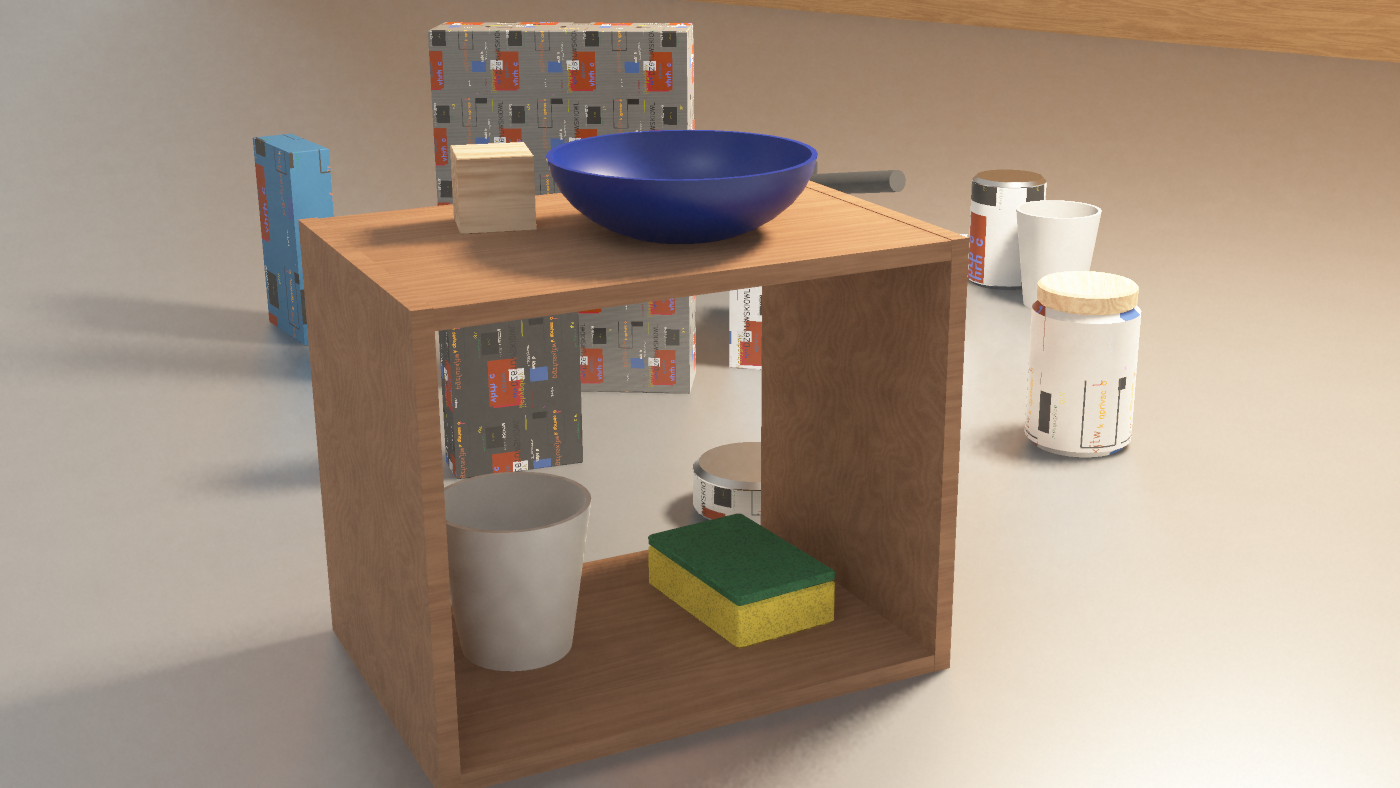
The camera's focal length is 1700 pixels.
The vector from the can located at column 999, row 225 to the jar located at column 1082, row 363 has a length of 0.48 meters.
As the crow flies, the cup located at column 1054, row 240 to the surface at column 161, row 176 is 1.27 meters.
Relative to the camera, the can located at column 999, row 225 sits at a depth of 1.69 meters.
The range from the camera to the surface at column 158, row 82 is 3.12 meters.
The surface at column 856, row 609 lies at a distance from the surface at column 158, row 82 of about 2.48 meters.
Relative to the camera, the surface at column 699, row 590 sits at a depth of 0.98 meters.
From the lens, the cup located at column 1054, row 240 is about 1.61 meters away.
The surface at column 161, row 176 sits 2.29 meters from the camera.
